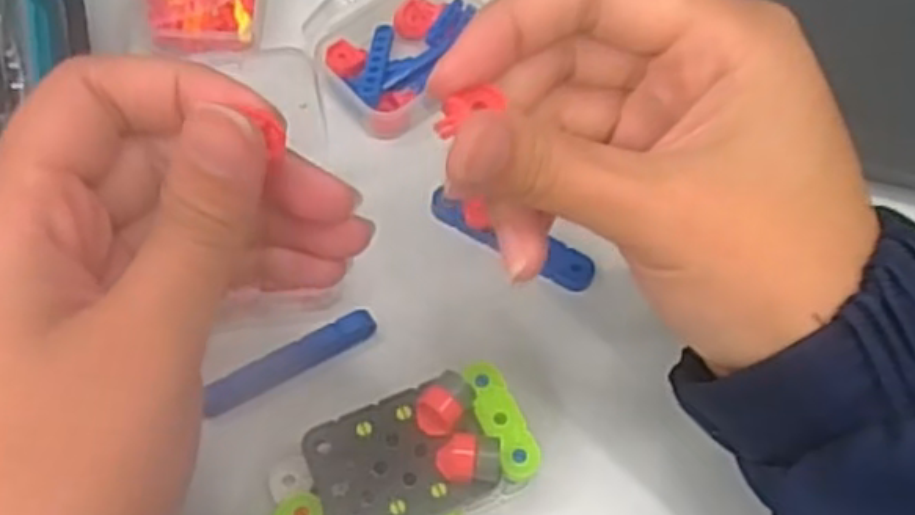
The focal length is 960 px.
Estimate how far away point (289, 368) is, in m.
0.302
